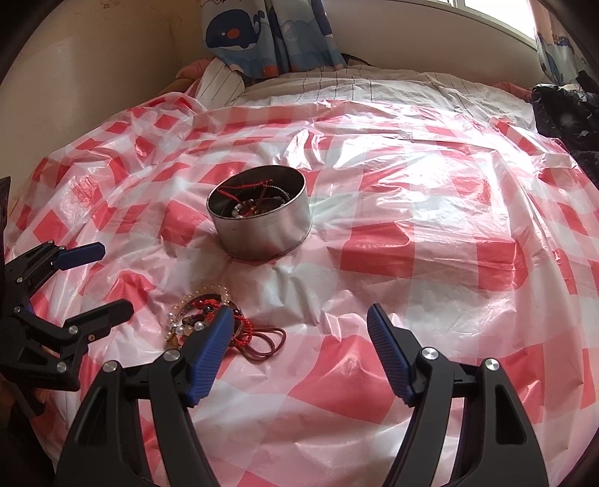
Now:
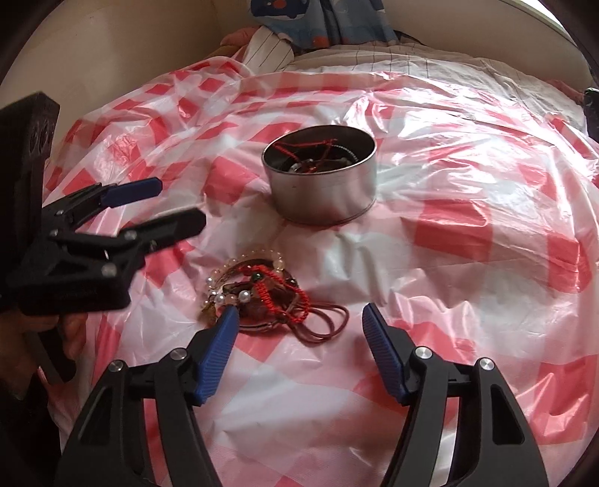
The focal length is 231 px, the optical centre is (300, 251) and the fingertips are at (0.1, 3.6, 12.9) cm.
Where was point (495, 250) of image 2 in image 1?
[419, 265]
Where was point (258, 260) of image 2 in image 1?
[209, 294]
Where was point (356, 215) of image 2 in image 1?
[291, 247]
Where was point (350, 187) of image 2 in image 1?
[283, 224]
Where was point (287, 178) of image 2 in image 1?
[227, 222]
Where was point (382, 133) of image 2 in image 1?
[319, 164]
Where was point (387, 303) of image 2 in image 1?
[319, 322]
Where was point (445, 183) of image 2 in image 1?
[373, 208]
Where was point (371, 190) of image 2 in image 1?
[305, 223]
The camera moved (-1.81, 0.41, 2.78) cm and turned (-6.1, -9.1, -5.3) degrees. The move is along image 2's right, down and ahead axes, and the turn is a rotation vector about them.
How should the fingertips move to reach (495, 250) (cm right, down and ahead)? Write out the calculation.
In image 1: (419, 265)
Lens distortion: too large to triangulate
Depth ~ 11.1 cm
Right of the camera ~ 12.9 cm
Down from the camera ~ -0.1 cm
From the fingertips = (right, down, depth) - fingertips = (12.9, -0.1, 11.1) - (0.1, 3.6, 12.9) = (12.8, -3.7, -1.8) cm
Between the fingers? no
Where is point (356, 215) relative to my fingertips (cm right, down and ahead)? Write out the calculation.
In image 1: (291, 247)
Lens distortion: small
Without the rotation = (291, 247) rotated by (6.1, 9.1, 5.3) degrees = (329, 223)
Shift in x = 329 - 356 = -27 px
Pixels from centre = 329 - 300 = 29 px
Depth = (focal length * move right - pixels from centre * move ahead) / shift = (231 * (-1.81) - 29 * 2.78) / (-27) = (-418.11 - 80.62) / (-27) = -498.73 / (-27) = 18.5 cm
Right of the camera ~ 4.6 cm
Down from the camera ~ -3.0 cm
From the fingertips = (right, down, depth) - fingertips = (4.6, -3.0, 18.5) - (0.1, 3.6, 12.9) = (4.5, -6.6, 5.6) cm
Between the fingers? no
